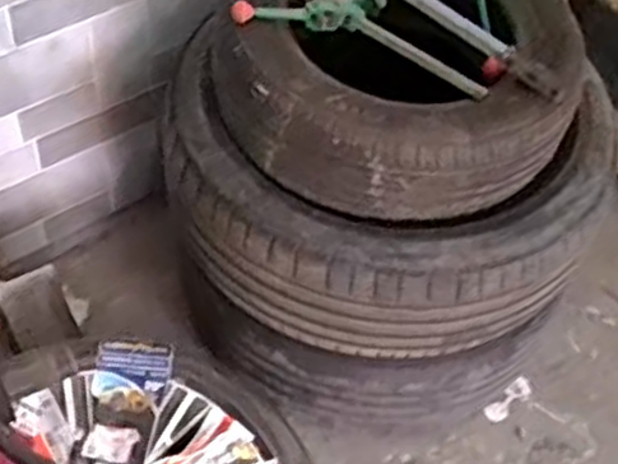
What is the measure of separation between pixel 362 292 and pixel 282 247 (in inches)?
5.03

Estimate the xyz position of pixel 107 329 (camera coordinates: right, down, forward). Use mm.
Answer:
(-403, 194, 1797)

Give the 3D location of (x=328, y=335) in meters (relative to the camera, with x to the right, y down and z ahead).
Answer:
(0.027, 0.157, 1.380)

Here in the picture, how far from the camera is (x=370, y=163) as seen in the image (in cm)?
123.2

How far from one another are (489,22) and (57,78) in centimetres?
71.5

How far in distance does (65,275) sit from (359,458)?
0.69m

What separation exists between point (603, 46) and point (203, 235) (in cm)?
100.7

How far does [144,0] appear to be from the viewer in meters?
1.55

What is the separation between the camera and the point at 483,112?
1.26 meters

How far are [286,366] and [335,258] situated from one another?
11.71 inches

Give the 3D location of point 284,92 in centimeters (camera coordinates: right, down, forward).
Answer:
(-3.4, -18.9, 123.6)

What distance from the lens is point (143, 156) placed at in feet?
5.82

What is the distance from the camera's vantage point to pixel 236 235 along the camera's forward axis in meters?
1.33

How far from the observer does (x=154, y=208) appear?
1.82m

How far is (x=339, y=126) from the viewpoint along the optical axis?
1214 mm

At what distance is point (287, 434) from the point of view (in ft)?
4.48

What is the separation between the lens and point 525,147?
1255 millimetres
